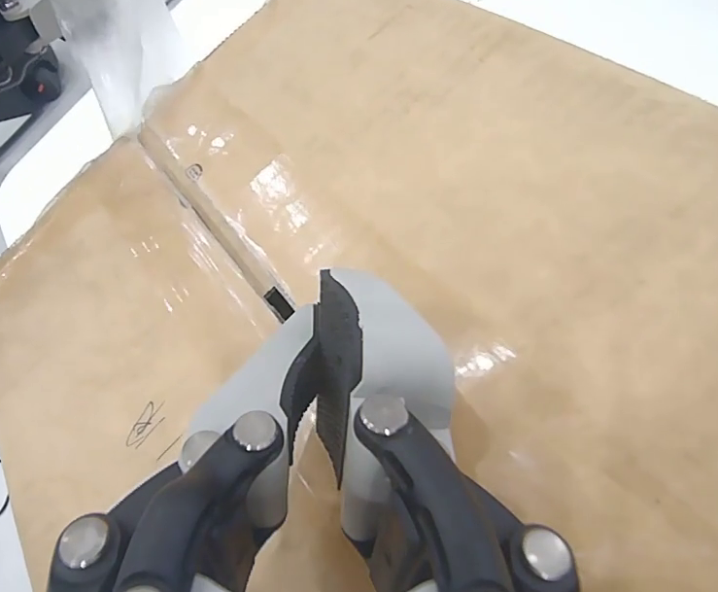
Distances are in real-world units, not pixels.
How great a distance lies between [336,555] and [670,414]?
7.8 centimetres

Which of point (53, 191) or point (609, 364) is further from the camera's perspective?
point (53, 191)

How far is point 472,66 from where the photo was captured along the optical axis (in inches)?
6.04

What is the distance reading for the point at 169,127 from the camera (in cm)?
18.9

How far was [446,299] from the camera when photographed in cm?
12.2

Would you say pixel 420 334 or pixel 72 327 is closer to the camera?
pixel 420 334

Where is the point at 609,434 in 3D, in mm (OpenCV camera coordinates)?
(51, 29, 97)

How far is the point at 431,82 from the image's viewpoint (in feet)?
0.51

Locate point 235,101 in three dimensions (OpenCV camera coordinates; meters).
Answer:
(-0.051, -0.078, 0.185)

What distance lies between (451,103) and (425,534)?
0.13m

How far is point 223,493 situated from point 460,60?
148mm

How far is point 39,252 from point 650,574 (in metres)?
0.23

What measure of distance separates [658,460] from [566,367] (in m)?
0.03

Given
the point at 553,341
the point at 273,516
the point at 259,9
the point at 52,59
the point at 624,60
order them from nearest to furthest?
the point at 273,516 < the point at 553,341 < the point at 259,9 < the point at 624,60 < the point at 52,59

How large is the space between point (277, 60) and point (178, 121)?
0.05m

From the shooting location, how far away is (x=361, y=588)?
0.10m

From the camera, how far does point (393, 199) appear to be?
140 millimetres

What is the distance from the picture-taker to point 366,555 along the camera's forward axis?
0.305 feet

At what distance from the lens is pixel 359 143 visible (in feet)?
0.51

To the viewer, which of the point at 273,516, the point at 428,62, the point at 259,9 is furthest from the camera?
the point at 259,9

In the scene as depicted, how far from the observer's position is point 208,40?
20.52 inches

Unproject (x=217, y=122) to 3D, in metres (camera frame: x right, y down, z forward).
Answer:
(-0.058, -0.068, 0.182)
